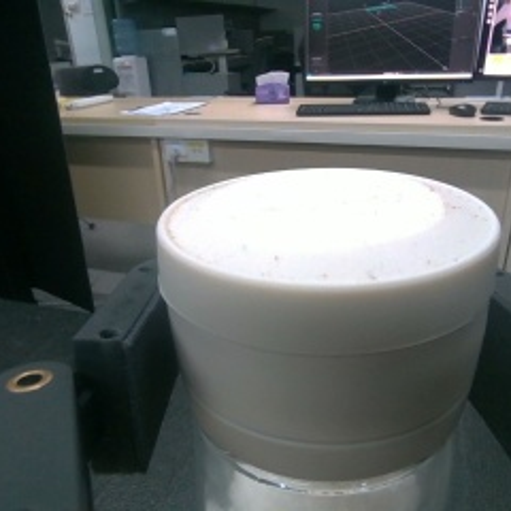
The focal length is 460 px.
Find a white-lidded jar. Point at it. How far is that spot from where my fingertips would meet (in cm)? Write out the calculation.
Where the fingertips would meet: at (309, 282), depth ≈ 11.2 cm
White-lidded jar: at (326, 262), depth ≈ 6.2 cm
Ahead = object depth - fingertip depth = 6.2 - 11.2 = -5.0 cm
Right of the fingertips ≈ -0.2 cm
Down from the fingertips ≈ -0.6 cm
Distance = √(ahead² + right² + down²) = √((-5.0)² + (-0.2)² + (-0.6)²) = 5.0 cm
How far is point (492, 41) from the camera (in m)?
1.516
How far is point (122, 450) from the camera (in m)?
0.074
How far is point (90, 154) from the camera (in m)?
1.789
